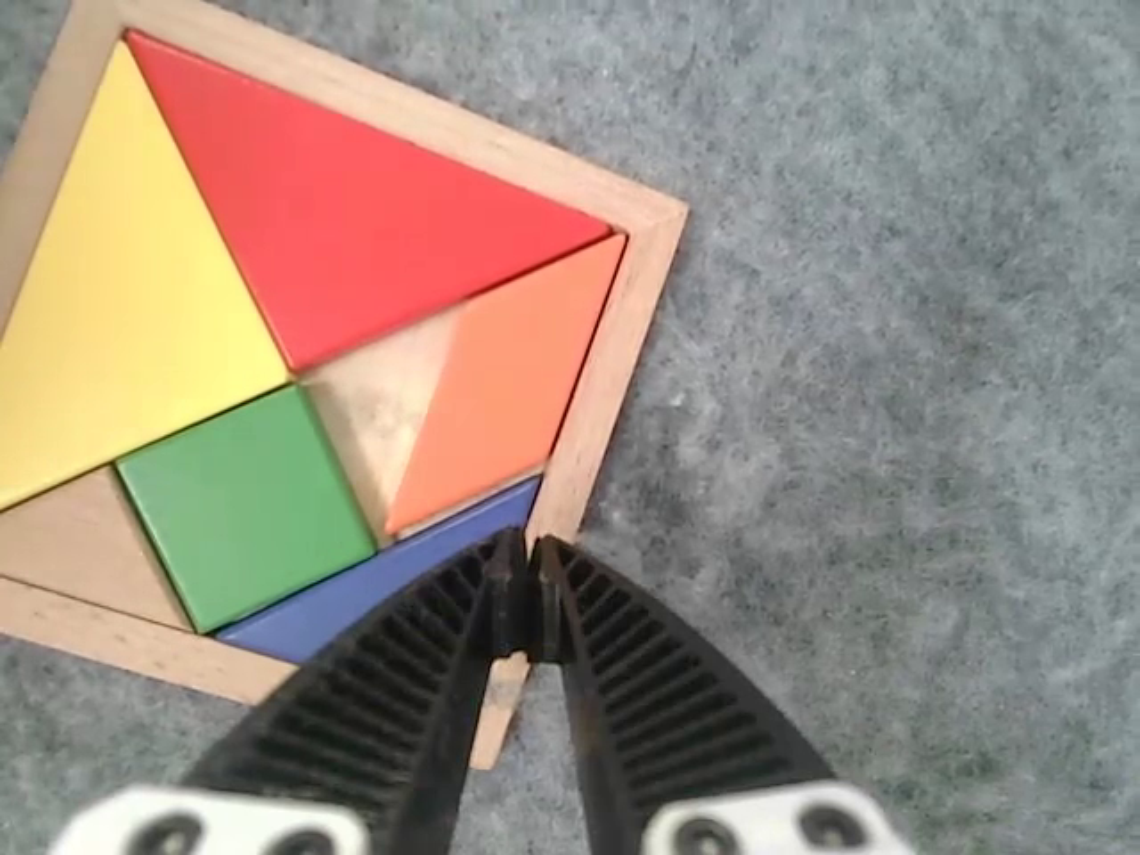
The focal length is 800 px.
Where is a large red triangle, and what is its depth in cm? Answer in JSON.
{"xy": [341, 214], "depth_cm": 15.3}
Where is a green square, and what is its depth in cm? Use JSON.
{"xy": [241, 508], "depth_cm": 15.0}
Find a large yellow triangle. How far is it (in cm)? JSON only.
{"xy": [125, 303], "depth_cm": 14.7}
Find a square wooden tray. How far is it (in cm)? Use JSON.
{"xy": [606, 357], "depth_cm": 16.2}
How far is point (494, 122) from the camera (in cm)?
16.6
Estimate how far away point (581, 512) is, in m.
0.162
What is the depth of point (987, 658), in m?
0.183
